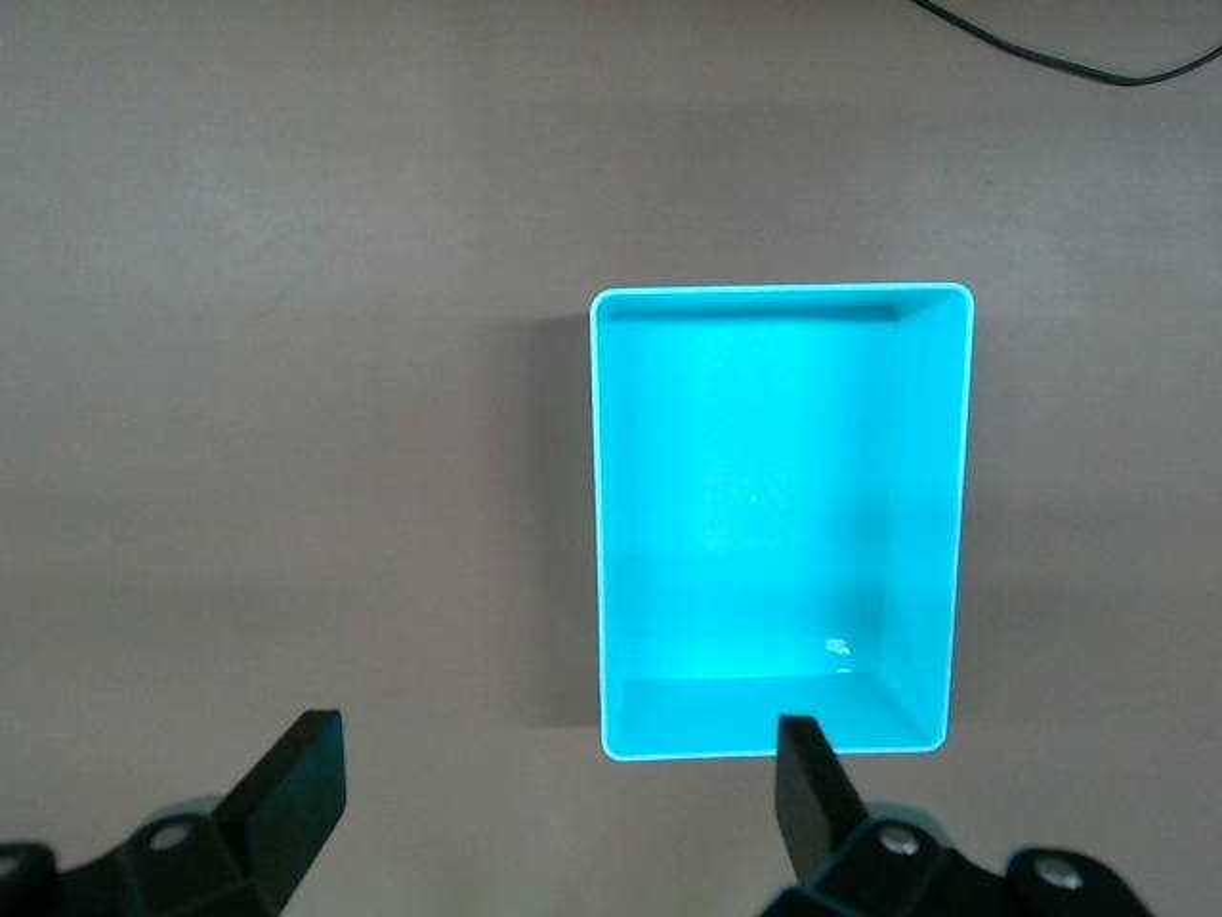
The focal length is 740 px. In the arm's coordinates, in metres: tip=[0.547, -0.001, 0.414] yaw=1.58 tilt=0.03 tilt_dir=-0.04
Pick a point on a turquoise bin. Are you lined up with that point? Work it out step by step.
Turquoise bin: at (783, 425)
Going straight down, the gripper lands at: (594, 486)
Offset right in the picture ~ 0.139 m
Offset up in the picture ~ 0.027 m
Picture right, in the arm's axes = (cos(yaw), sin(yaw)) = (cos(1.58), sin(1.58)) = (-0.009, 1.000)
Picture up, in the arm's axes = (-sin(yaw), cos(yaw)) = (-1.000, -0.009)
Move = offset right * picture right + offset up * picture up = 0.139 * (-0.009, 1.000) + 0.027 * (-1.000, -0.009) = (-0.028, 0.139) m
New position = tip + move = (0.547, -0.001) + (-0.028, 0.139) = (0.519, 0.138) m
Length of the move = sqrt((-0.028)**2 + 0.139**2) = 0.142 m
Lined up (within 0.02 m)? 0.142 >= 0.02, so no
